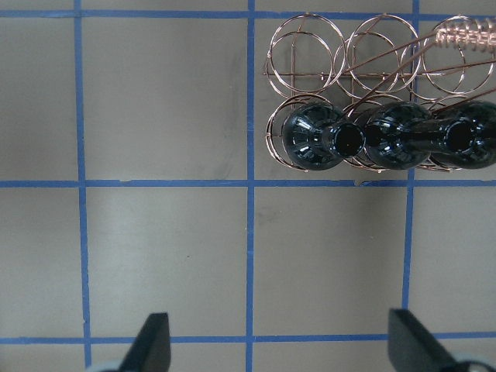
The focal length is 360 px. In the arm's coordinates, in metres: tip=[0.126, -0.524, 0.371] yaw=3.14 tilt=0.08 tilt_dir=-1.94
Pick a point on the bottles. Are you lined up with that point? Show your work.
Bottles: pixel (322, 137)
Where the gripper would land: (251, 216)
Offset right in the picture: about 0.058 m
Offset up in the picture: about 0.094 m
Picture right, in the arm's axes = (cos(yaw), sin(yaw)) = (cos(3.14), sin(3.14)) = (-1.000, 0.002)
Picture up, in the arm's axes = (-sin(yaw), cos(yaw)) = (-0.002, -1.000)
Move = offset right * picture right + offset up * picture up = 0.058 * (-1.000, 0.002) + 0.094 * (-0.002, -1.000) = (-0.058, -0.094) m
Goal = tip + move = (0.126, -0.524) + (-0.058, -0.094) = (0.068, -0.618) m
Distance to move = sqrt((-0.058)^2 + (-0.094)^2) = 0.110 m
Lined up (within 0.02 m)? 0.110 >= 0.02, so no
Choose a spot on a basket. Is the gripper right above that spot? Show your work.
Basket: pixel (303, 50)
Where the gripper would land: (251, 216)
Offset right in the picture: about 0.079 m
Offset up in the picture: about 0.239 m
Picture right, in the arm's axes = (cos(yaw), sin(yaw)) = (cos(3.14), sin(3.14)) = (-1.000, 0.002)
Picture up, in the arm's axes = (-sin(yaw), cos(yaw)) = (-0.002, -1.000)
Move = offset right * picture right + offset up * picture up = 0.079 * (-1.000, 0.002) + 0.239 * (-0.002, -1.000) = (-0.079, -0.239) m
Goal = tip + move = (0.126, -0.524) + (-0.079, -0.239) = (0.047, -0.763) m
Distance to move = sqrt((-0.079)^2 + (-0.239)^2) = 0.252 m
Lined up (within 0.02 m)? 0.252 >= 0.02, so no
